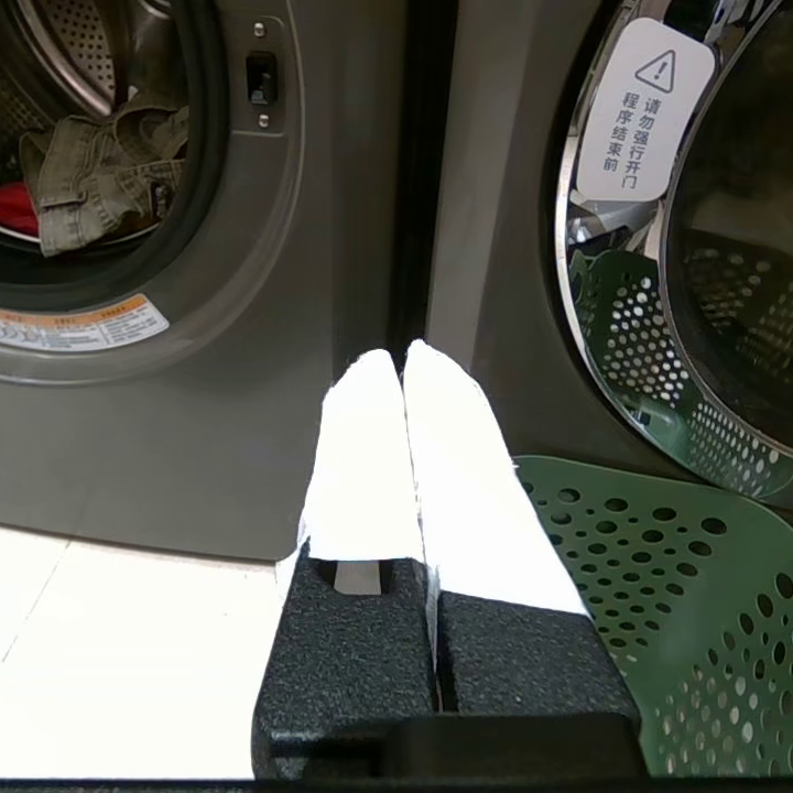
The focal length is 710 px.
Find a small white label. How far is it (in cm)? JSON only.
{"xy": [660, 69], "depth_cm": 36.8}
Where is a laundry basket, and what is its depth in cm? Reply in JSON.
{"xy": [728, 640], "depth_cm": 59.3}
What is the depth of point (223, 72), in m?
0.484
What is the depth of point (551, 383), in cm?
54.2
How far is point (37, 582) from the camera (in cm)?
84.4
